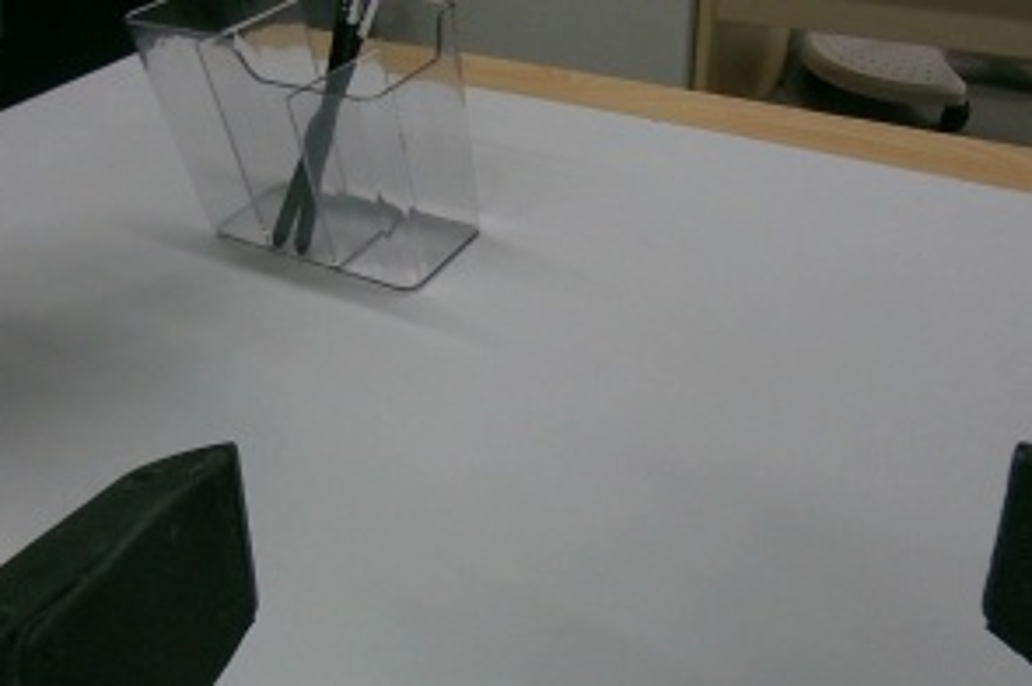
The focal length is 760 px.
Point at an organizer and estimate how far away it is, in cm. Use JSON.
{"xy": [323, 155], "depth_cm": 29.8}
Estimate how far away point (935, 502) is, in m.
0.238
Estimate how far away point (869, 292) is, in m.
0.316
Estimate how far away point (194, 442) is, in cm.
27.5
